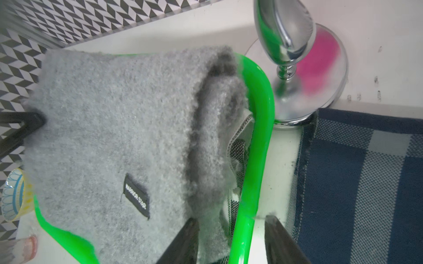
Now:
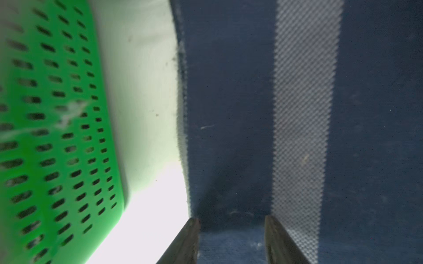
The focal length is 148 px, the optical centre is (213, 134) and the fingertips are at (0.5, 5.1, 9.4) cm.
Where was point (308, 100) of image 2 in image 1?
[377, 217]
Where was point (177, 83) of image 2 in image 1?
[291, 176]
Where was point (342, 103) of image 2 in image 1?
[399, 226]
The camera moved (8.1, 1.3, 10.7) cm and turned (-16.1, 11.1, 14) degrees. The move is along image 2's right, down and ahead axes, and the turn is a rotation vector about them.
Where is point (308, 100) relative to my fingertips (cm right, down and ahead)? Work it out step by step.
Same point in image 1: (377, 217)
Lens distortion: small, but non-square pixels can throw off triangulation
Depth by eye ≈ 9.0 cm
Right of the camera ≈ 5.8 cm
Down from the camera ≈ -1.9 cm
Offset = (right, down, depth) − fingertips = (5.8, -1.9, 9.0) − (0.5, 5.1, 9.4) = (5.3, -7.0, -0.4) cm
Between the fingers? no
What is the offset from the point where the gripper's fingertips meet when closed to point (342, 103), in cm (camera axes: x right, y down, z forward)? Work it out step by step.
Same point in image 1: (399, 226)
Lens distortion: small, but non-square pixels can throw off triangulation
Depth by eye ≈ 8.7 cm
Right of the camera = (x − centre x) × depth / focal length = (342 − 213) × 8.7 / 148 = 7.6 cm
Down from the camera = (y − centre y) × depth / focal length = (103 − 134) × 8.7 / 148 = -1.8 cm
Offset = (right, down, depth) − fingertips = (7.6, -1.8, 8.7) − (0.5, 5.1, 9.4) = (7.1, -6.9, -0.7) cm
Between the fingers? no
